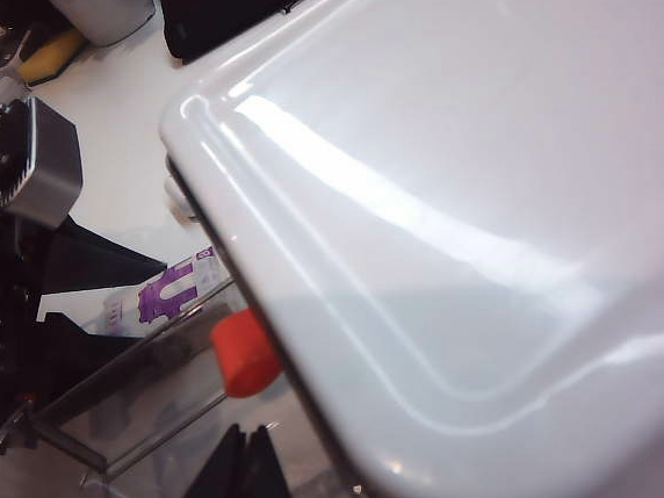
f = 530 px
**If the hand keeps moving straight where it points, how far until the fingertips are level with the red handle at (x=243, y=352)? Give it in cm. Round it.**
1cm

